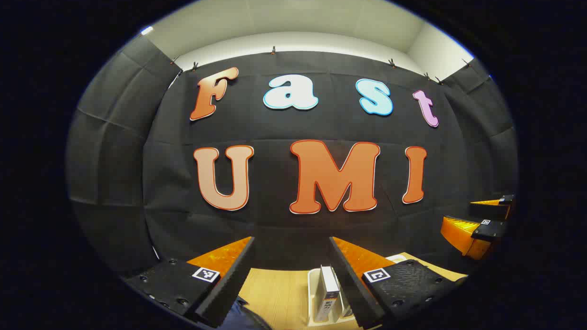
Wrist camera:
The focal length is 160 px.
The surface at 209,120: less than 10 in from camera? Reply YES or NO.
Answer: NO
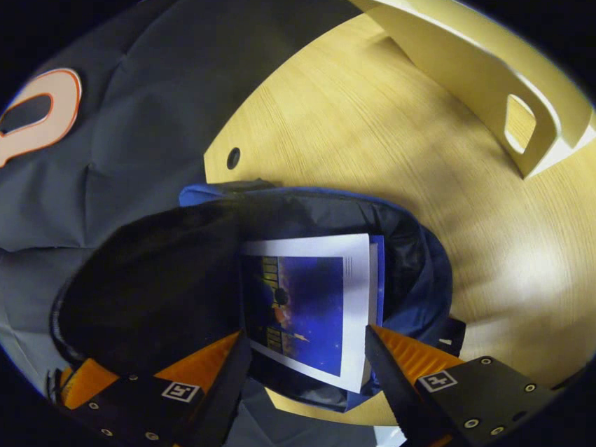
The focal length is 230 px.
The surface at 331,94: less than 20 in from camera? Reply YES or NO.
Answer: YES
